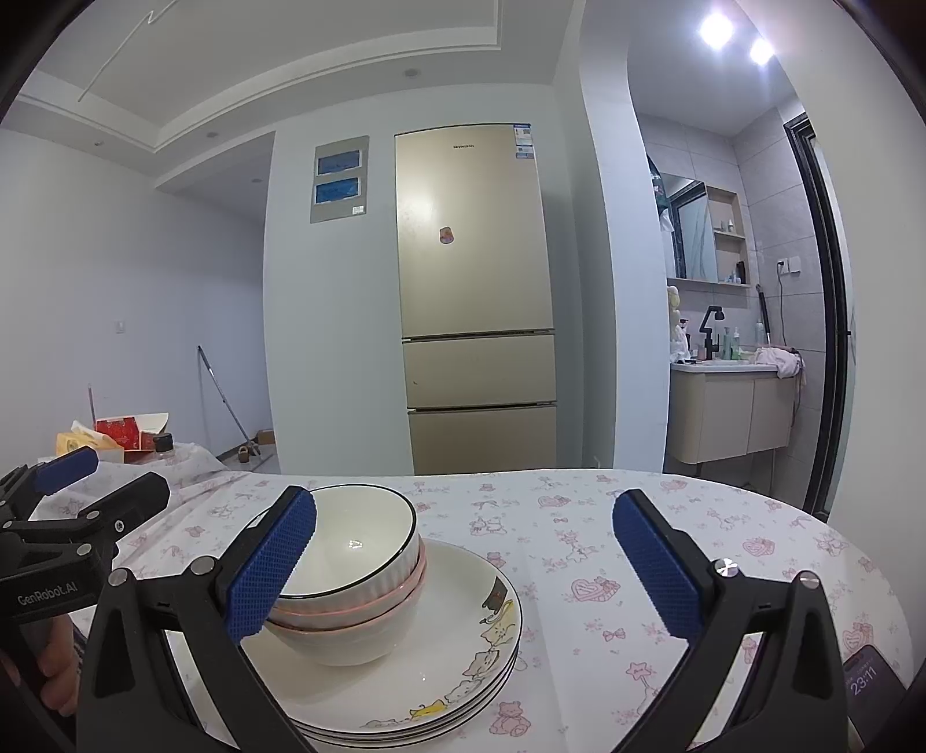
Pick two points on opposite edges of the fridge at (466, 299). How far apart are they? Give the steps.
Actual size ≈ 51.0 cm
Edge pixels: (400, 303), (550, 294)
Size in pixels = √((550 - 400)² + (303 - 294)²) = 150 px
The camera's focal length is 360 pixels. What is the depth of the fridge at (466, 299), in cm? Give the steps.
Depth = focal length × actual size / size in pixels = 360 × 51.0 / 150 = 122.4 cm
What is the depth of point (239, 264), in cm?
292.8
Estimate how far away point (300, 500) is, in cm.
9.4
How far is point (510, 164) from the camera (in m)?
1.09
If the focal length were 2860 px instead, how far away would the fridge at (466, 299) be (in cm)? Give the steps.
Depth = focal length × actual size / size in pixels = 2860 × 51.0 / 150 = 972.4 cm
